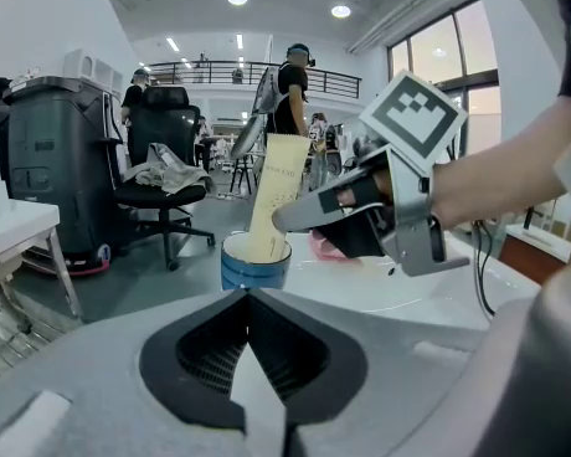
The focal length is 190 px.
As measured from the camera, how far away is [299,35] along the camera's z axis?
412.6cm

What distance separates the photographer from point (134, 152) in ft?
3.075

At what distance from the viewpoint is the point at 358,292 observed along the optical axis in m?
0.301

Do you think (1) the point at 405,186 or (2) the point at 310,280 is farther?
(2) the point at 310,280

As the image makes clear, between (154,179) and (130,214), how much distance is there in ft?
1.371

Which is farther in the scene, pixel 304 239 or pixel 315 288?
pixel 304 239

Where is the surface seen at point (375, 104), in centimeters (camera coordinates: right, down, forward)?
(7.2, -9.0, 12.0)

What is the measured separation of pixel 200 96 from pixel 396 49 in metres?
6.401

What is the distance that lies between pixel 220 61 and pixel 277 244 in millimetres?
6946

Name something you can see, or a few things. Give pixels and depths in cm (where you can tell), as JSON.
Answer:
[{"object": "flat cream toothbrush", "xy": [274, 185], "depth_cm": 19.9}, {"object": "blue cup", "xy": [255, 261]}]

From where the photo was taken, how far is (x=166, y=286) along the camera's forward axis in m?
0.831

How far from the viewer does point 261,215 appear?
0.685 feet

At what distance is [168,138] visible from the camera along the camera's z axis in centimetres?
104.1

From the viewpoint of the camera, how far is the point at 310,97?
5.072 meters

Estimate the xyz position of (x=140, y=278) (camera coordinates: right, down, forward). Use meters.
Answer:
(-0.746, 0.297, 0.816)

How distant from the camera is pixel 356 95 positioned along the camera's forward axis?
5.476 meters

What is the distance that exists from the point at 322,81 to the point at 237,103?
9.678ft
